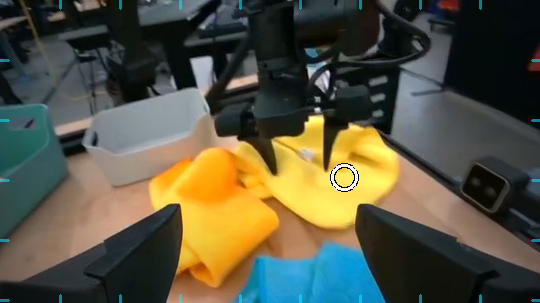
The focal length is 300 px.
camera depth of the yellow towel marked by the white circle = 40.6 cm
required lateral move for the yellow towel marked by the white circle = Right
